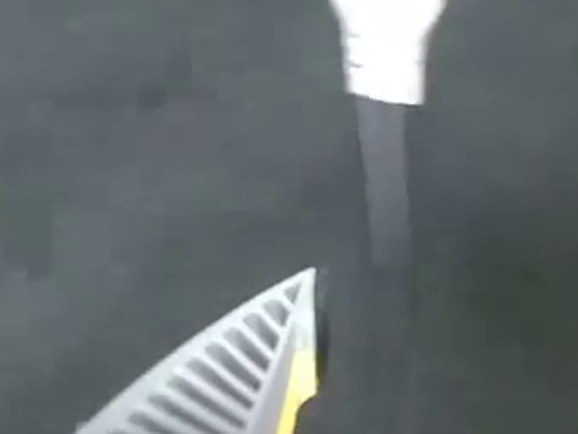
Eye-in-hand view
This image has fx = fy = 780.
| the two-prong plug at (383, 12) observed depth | 0.202 m |
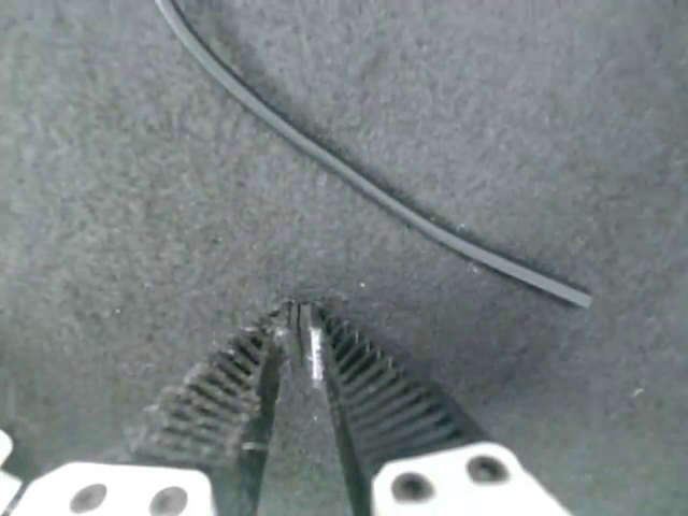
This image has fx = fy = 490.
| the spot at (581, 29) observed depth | 0.101 m |
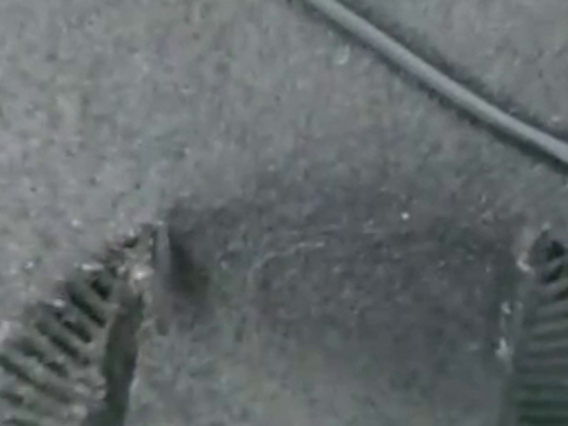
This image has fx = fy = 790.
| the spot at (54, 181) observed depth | 0.124 m |
